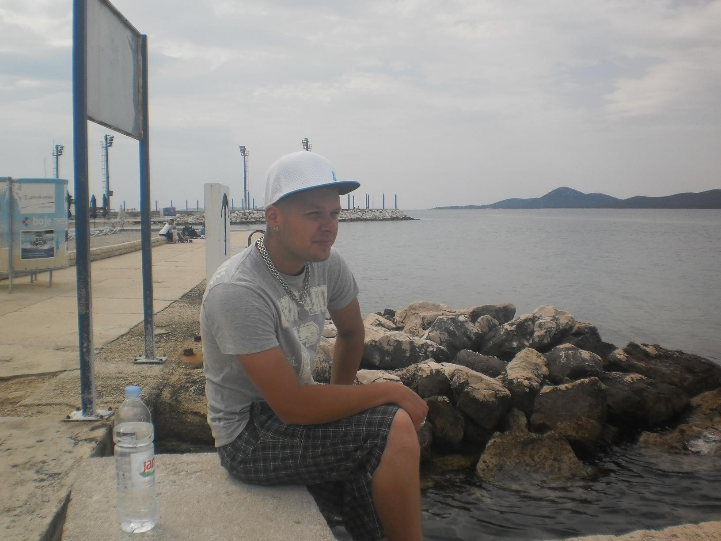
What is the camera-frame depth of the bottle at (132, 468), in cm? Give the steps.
Opposite edges: (131, 385), (137, 533)
True span across the view ≈ 29.7 cm
Span in the image = sqrt((137 - 131)^2 + (533 - 385)^2) = 148 px
Focal length ≈ 750 px
Depth = focal length * true span / span in the image = 750 * 29.7 / 148 = 150.5 cm
